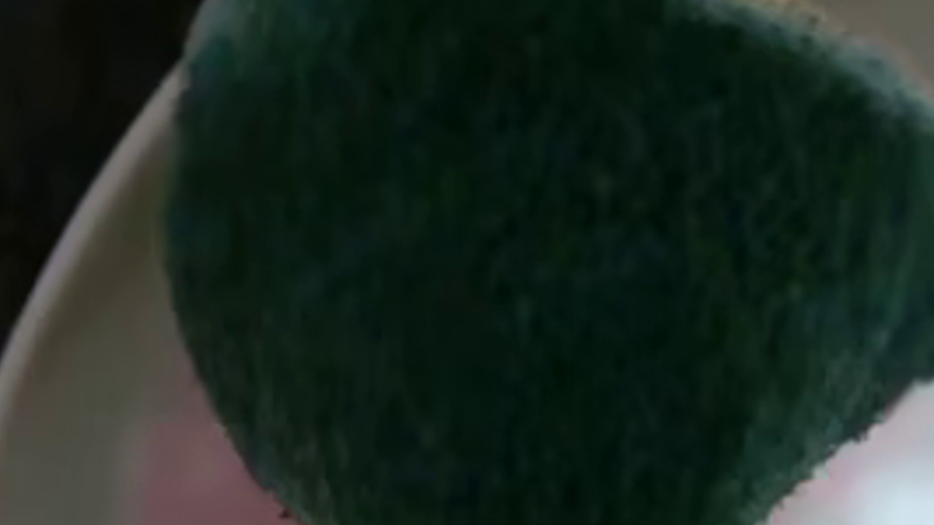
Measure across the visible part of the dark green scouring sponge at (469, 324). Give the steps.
Physical size ≈ 4.3 cm
Opposite edges: (287, 505), (795, 3)
Size in pixels = sqrt((795 - 287)^2 + (505 - 3)^2) = 714 px
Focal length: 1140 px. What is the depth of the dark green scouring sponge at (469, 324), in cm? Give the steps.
Depth = focal length * physical size / size in pixels = 1140 * 4.3 / 714 = 6.9 cm
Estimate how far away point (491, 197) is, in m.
0.065
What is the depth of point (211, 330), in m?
0.070
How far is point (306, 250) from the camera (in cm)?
6.7
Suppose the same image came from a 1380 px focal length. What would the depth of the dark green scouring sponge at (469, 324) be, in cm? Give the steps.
Depth = focal length * physical size / size in pixels = 1380 * 4.3 / 714 = 8.3 cm
